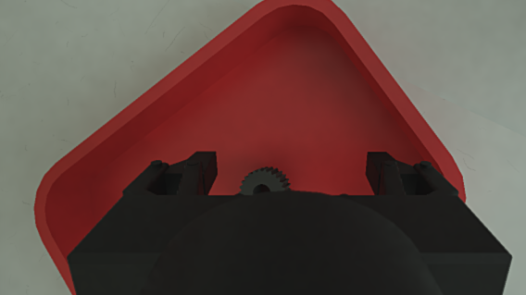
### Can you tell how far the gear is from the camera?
19.7 centimetres

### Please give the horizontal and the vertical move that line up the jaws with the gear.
1.6 centimetres to the left; 2.3 centimetres down

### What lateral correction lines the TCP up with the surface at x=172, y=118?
8.0 centimetres to the left

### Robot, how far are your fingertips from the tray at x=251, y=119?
6.6 centimetres

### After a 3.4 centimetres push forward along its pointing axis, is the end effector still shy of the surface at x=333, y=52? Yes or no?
Yes

